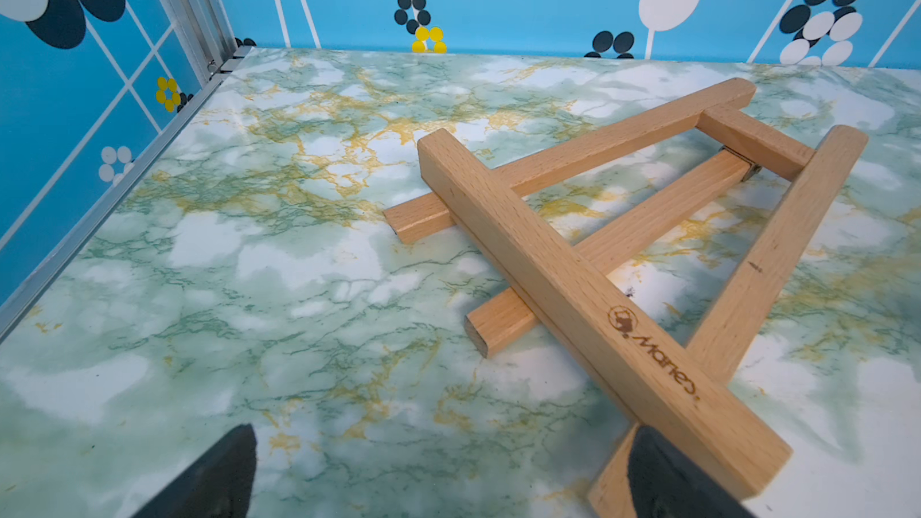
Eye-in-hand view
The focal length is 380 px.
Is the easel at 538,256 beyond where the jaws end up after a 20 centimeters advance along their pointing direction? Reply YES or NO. NO
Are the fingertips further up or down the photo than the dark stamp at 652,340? down
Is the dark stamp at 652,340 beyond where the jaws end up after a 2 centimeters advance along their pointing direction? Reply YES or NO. YES
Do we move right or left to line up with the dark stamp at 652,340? right
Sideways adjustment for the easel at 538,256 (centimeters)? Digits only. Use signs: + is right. 4.6
